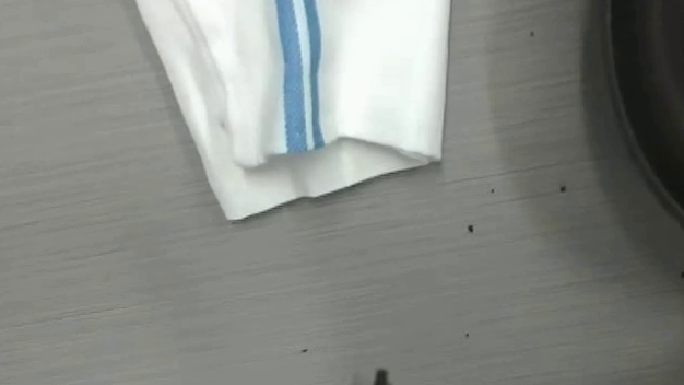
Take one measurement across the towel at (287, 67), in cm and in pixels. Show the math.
Physical size ≈ 14.8 cm
Edges: (164, 67), (446, 67)
Apparent size = 446 - 164 = 282 px
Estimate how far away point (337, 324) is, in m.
0.495
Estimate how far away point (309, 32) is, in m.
0.387
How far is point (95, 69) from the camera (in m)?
0.425
